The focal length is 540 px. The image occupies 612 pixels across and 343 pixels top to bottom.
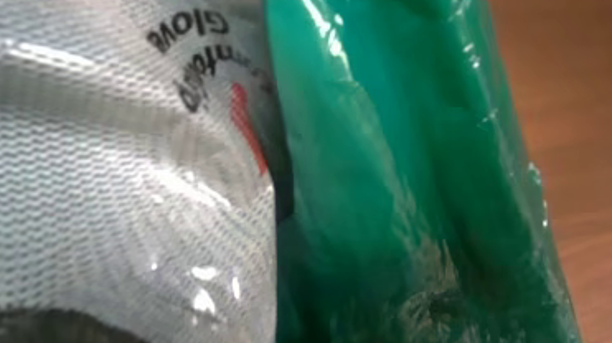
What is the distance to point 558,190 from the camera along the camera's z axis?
25.90 inches

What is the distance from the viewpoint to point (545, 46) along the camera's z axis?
0.736 metres

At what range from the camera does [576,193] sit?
673 mm

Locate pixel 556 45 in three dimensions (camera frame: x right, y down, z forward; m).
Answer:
(0.318, -0.162, 0.750)

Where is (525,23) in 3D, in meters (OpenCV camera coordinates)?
(0.272, -0.185, 0.729)

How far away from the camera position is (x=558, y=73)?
0.732 m

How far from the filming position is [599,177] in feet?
2.311

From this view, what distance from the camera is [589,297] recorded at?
0.628m

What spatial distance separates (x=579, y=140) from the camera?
0.709 metres

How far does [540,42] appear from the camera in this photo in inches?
28.85

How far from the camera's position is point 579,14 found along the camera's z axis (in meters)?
0.799
